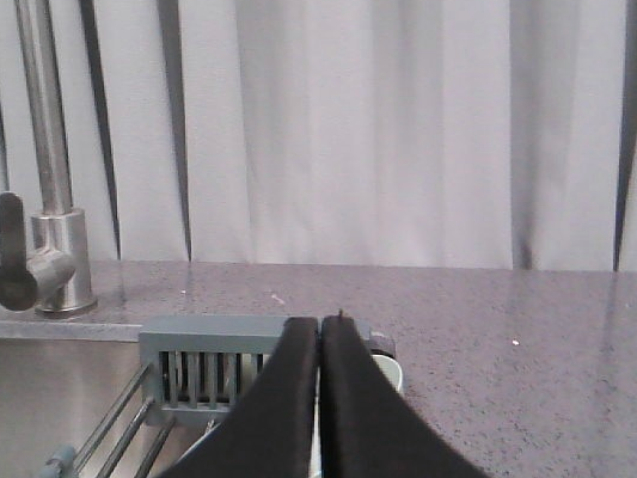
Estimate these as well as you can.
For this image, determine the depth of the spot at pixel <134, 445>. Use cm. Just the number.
47.3
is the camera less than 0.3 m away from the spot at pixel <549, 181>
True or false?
false
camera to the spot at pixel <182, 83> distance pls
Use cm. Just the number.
62.6
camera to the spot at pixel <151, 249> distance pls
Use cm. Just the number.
67.7
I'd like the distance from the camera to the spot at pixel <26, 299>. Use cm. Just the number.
47.4
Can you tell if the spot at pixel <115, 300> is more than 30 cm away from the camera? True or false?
true
